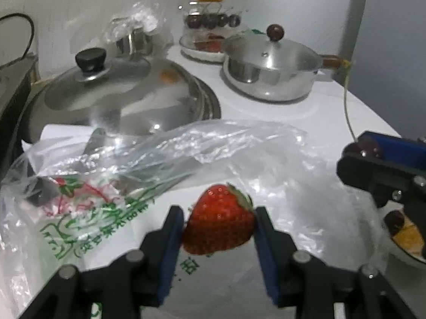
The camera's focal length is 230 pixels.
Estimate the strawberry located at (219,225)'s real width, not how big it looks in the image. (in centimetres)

about 3.2 cm

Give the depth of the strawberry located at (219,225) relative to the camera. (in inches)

about 3.9 in

